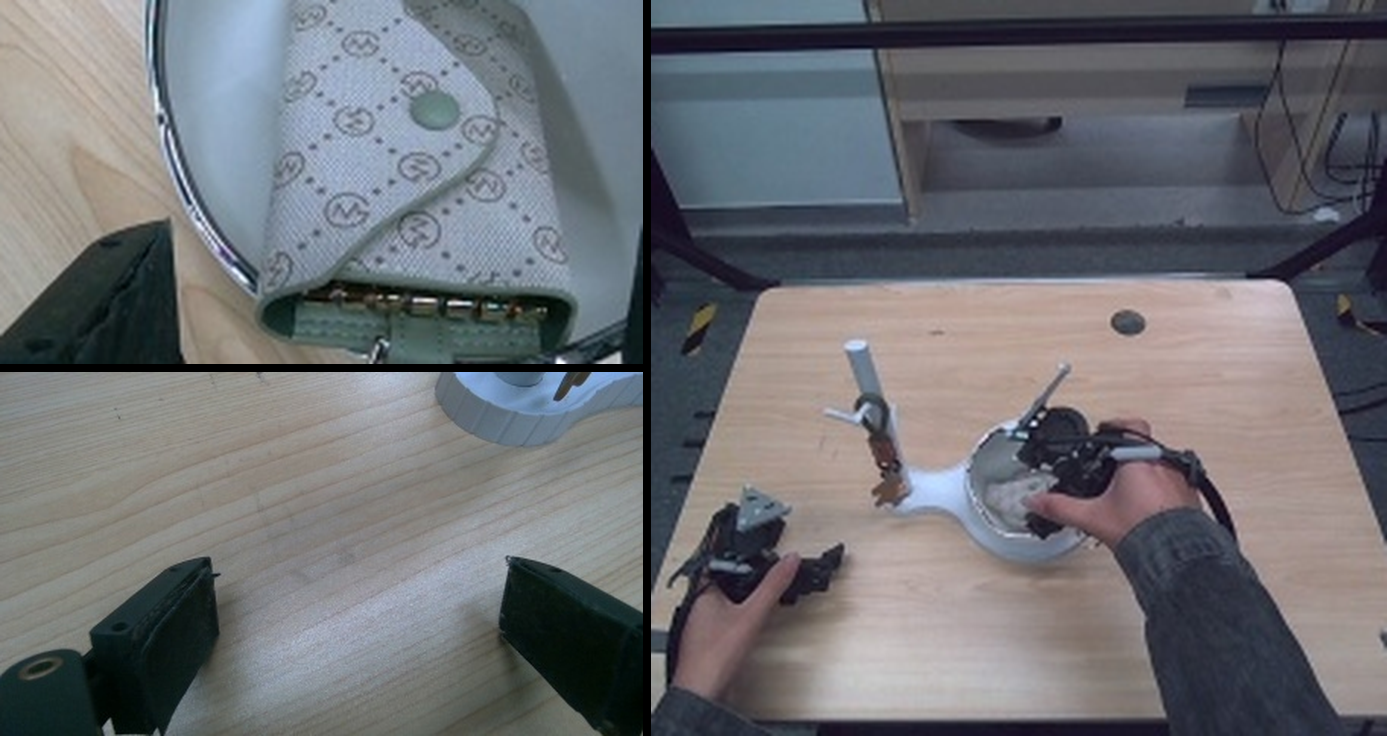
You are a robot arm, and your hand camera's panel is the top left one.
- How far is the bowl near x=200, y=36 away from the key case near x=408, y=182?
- 63 millimeters
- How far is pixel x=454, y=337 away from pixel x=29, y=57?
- 165 millimeters
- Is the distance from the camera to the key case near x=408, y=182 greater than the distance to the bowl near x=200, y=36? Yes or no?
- no
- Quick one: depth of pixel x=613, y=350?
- 127 millimeters
